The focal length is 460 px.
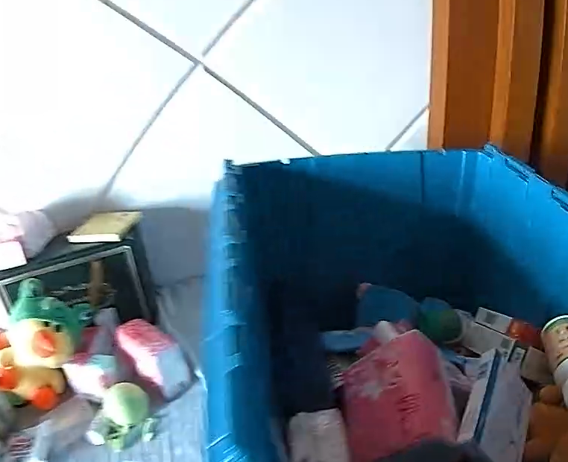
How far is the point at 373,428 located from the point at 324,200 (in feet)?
1.204

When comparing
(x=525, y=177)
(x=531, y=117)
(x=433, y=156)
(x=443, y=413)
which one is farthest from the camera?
(x=531, y=117)

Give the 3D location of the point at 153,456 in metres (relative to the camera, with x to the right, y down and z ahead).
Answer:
(-0.178, 0.283, 0.531)

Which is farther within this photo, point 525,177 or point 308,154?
point 308,154

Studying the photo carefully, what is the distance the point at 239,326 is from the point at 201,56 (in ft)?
1.986

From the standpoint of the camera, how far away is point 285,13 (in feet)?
2.484

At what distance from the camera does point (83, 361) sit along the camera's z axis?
617 millimetres

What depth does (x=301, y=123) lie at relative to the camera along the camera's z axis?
0.854 m

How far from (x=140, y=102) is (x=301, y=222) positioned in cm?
36.8

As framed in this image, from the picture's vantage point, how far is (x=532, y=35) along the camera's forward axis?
2.367ft

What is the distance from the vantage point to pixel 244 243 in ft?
1.344

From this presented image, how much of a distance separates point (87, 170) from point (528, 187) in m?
0.705

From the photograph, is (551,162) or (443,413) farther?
(551,162)

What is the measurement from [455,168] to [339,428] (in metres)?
0.434

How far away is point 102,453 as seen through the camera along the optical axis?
1.747 ft

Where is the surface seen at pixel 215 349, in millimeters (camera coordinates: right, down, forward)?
(-44, 73, 282)

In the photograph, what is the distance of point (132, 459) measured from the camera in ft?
1.727

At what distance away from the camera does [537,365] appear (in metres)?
0.410

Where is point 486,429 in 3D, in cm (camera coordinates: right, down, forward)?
(15.5, 14.8, 30.3)

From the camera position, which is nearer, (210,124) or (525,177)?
(525,177)

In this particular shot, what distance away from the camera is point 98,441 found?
1.772 ft

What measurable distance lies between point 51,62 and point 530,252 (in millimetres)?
789

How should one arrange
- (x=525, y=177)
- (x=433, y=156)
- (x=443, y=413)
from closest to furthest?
1. (x=443, y=413)
2. (x=525, y=177)
3. (x=433, y=156)
